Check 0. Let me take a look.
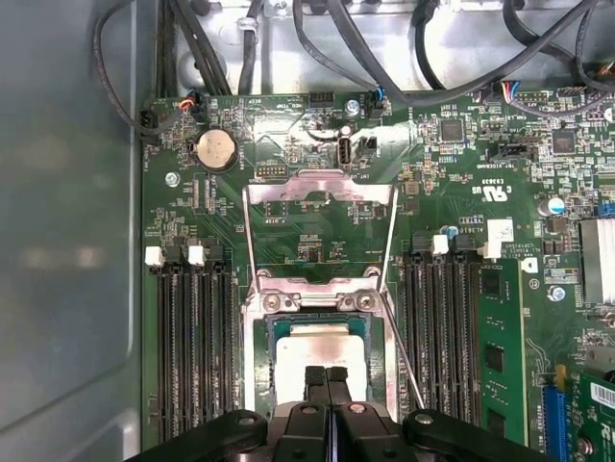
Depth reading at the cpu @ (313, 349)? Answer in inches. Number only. 7.2
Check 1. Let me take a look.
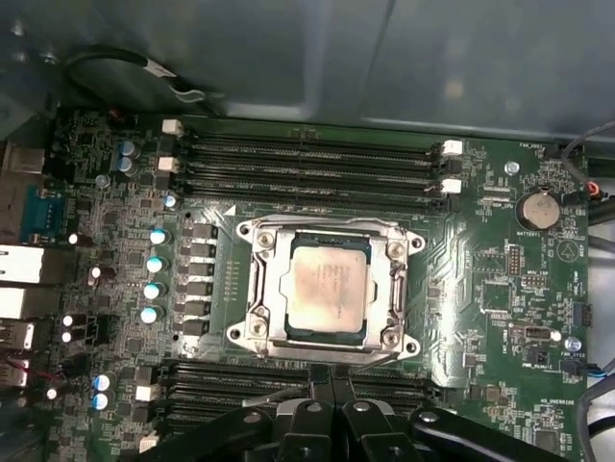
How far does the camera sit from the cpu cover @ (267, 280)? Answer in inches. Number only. 7.9
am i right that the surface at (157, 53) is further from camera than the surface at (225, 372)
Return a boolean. False
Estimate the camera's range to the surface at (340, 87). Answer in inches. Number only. 6.9
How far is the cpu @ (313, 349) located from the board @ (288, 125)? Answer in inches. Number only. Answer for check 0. 4.5
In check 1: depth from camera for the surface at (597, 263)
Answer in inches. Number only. 8.8
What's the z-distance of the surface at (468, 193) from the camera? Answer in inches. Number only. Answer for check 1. 8.3
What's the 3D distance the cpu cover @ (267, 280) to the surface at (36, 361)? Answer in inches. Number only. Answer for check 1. 4.9
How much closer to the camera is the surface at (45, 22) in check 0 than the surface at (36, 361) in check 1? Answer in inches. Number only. 2.4
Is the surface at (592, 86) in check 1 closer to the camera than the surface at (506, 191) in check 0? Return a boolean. True
